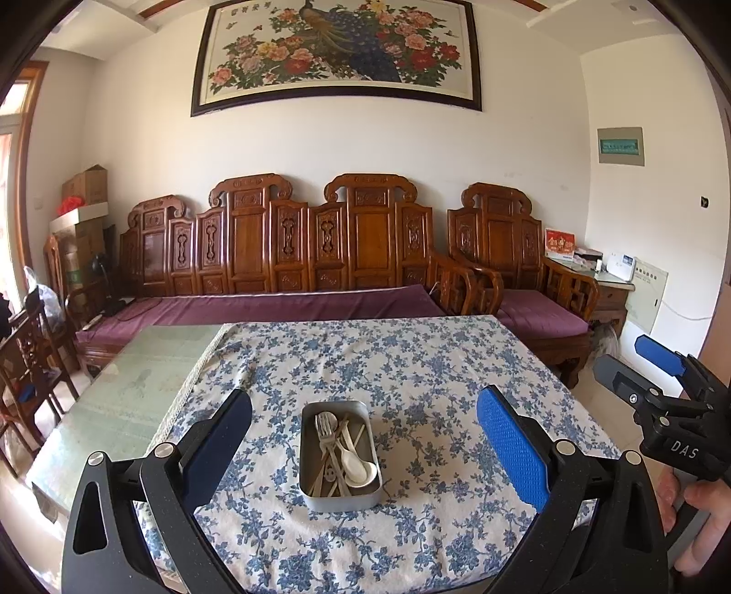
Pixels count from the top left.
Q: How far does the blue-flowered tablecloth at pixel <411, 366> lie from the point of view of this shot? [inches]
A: 28.1 in.
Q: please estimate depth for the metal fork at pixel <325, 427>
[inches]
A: 19.2 in.
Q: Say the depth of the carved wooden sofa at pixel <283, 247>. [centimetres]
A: 149.9 cm.
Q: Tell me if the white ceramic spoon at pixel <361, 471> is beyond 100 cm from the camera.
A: Nope.
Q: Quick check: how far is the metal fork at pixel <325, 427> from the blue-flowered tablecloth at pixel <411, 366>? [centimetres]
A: 30.6 cm.
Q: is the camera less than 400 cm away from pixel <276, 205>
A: Yep.
